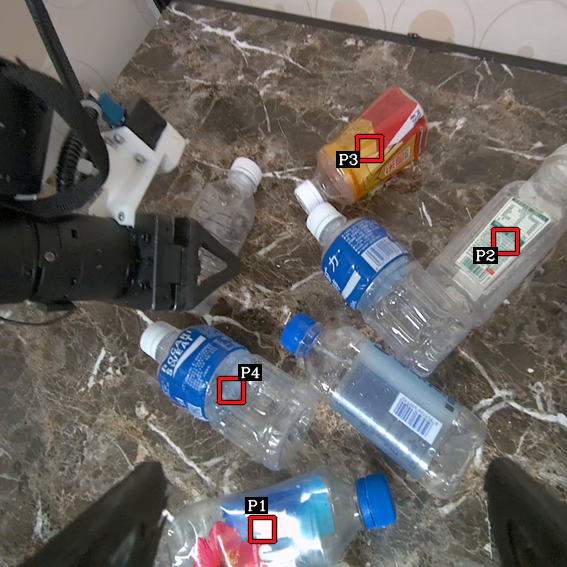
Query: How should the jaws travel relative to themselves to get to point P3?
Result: right by 1.7in, up by 2.3in and forward by 10.1in
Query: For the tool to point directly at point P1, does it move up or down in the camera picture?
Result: down
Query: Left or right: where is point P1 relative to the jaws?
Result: left
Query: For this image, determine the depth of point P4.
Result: 9.9in
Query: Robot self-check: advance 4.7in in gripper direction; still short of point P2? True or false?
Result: true
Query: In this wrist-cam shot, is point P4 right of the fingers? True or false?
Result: false
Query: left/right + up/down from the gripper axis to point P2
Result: right by 5.3in and up by 0.3in
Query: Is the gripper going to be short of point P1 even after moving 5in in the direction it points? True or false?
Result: false
